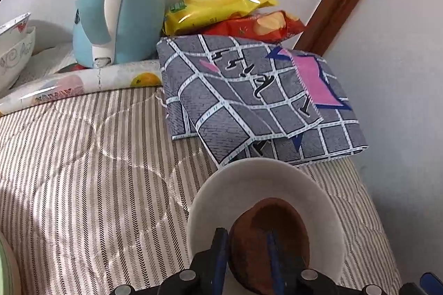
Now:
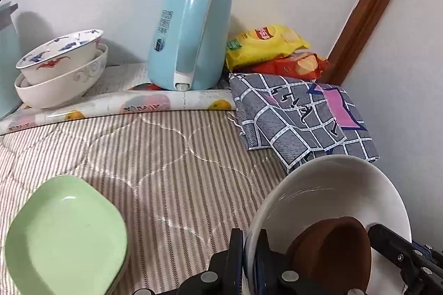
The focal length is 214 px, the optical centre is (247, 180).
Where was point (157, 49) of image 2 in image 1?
[76, 21]
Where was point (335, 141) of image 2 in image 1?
[305, 124]
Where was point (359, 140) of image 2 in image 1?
[341, 122]
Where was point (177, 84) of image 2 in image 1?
[96, 60]
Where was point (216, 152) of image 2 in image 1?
[128, 146]
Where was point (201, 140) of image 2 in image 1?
[113, 129]
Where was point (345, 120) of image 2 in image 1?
[322, 96]
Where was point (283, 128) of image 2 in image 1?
[213, 106]
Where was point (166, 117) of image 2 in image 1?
[80, 103]
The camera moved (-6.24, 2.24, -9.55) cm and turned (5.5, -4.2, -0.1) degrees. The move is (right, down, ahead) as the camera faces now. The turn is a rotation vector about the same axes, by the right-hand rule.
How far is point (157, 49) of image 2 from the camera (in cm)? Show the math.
Match in image 1: (76, 21)
Lens distortion: too large to triangulate
Depth by eye: about 27.6 cm
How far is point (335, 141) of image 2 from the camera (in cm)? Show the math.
Match in image 1: (305, 124)
Lens distortion: too large to triangulate
Depth by eye: about 34.2 cm
